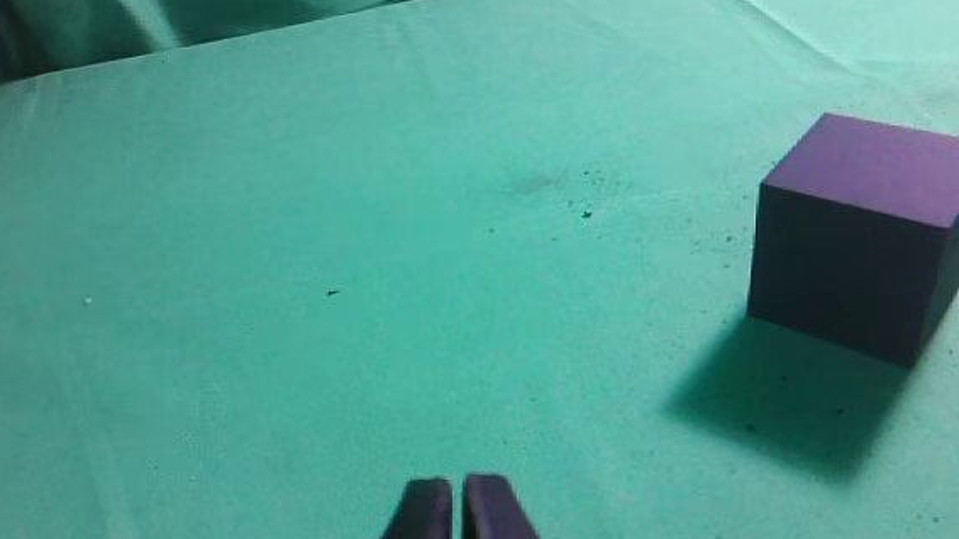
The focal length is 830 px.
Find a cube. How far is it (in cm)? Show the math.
Location: (868, 255)
Edges: (827, 341), (894, 125)
Span in pixels = sqrt((894 - 827)^2 + (341 - 125)^2) = 226 px
Physical span: about 8.2 cm
Depth = focal length * physical span / span in pixels = 830 * 8.2 / 226 = 30.1 cm
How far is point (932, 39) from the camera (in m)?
0.48
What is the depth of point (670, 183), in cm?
41.6
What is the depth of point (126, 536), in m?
0.30
